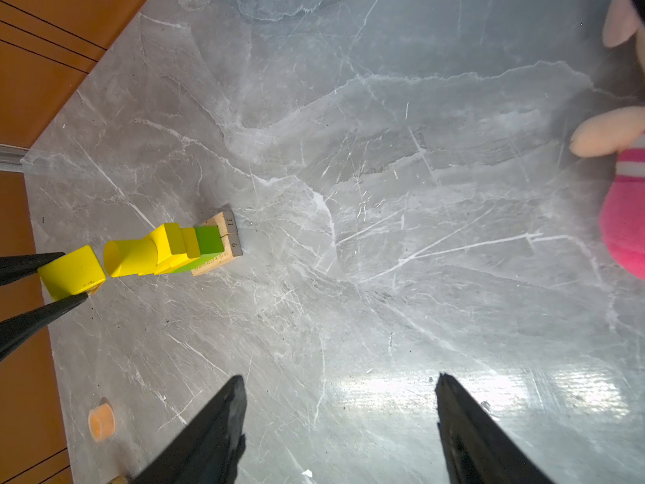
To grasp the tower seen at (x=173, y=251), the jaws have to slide left.
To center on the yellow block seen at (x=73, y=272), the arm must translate left.
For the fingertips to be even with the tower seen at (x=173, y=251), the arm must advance 0.158 metres.
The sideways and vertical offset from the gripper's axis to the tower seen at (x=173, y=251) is 0.153 metres left and 0.038 metres down.
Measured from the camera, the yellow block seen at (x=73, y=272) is 0.203 metres away.
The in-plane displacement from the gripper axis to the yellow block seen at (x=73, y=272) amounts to 0.198 metres left and 0.028 metres down.
